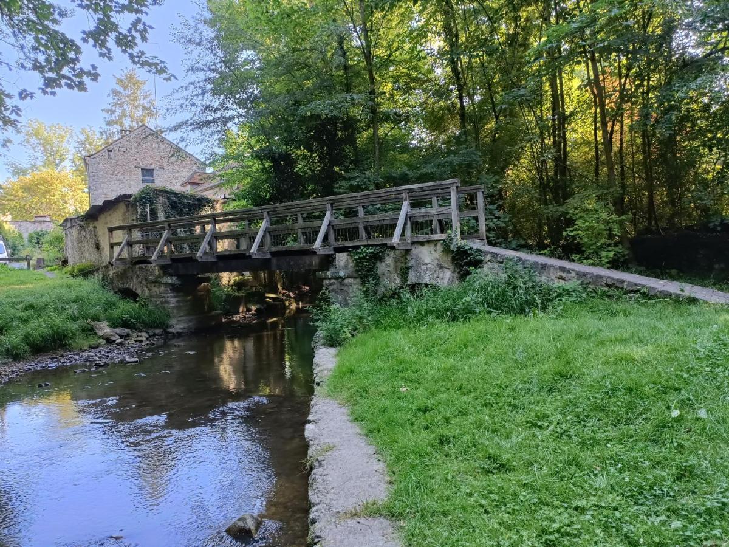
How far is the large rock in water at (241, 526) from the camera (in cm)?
351.2
